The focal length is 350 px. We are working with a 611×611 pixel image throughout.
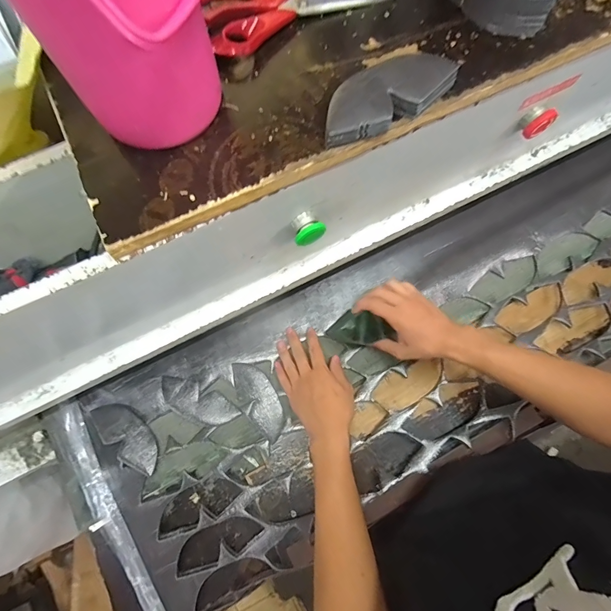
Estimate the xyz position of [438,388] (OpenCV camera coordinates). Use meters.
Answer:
(0.214, 0.133, 0.557)

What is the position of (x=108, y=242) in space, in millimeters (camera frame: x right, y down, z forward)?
(-164, -52, 288)

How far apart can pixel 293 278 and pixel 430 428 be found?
318 mm

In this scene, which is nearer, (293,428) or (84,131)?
(84,131)

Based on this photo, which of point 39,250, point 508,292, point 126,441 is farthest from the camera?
point 508,292

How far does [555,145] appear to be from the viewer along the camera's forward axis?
0.567m

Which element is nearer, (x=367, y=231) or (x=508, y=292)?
(x=367, y=231)

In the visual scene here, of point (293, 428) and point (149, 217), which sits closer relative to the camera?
point (149, 217)

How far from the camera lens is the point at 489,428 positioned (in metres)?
0.515

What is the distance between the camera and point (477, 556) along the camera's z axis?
0.323m

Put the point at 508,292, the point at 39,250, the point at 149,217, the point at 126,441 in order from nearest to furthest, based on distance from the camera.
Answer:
1. the point at 149,217
2. the point at 39,250
3. the point at 126,441
4. the point at 508,292

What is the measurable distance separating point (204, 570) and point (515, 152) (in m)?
0.788

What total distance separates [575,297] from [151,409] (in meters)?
0.728

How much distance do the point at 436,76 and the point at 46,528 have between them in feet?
4.362

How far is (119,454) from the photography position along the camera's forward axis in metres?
0.511

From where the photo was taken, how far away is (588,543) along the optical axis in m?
0.269

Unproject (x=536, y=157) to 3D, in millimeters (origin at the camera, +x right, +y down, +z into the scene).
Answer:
(374, -240, 561)

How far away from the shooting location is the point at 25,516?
2.908ft

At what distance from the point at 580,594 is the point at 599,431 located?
8.40 inches

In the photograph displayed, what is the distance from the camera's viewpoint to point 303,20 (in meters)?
0.361

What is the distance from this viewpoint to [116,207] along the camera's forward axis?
298 mm

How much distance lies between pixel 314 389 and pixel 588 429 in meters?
0.330

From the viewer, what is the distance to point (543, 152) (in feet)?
1.846
